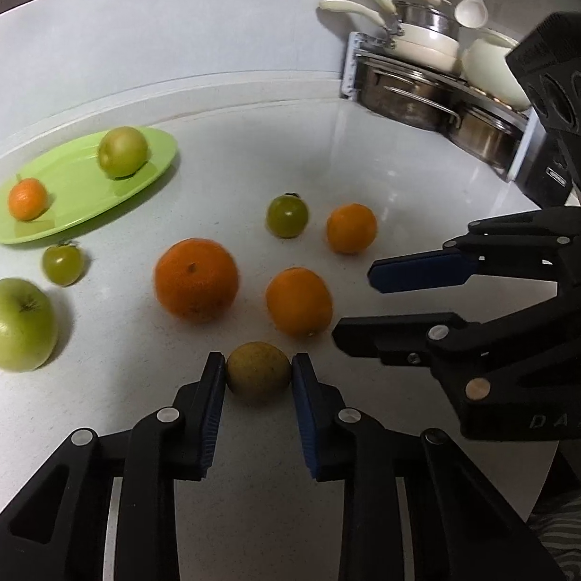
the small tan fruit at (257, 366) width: 2.5 centimetres.
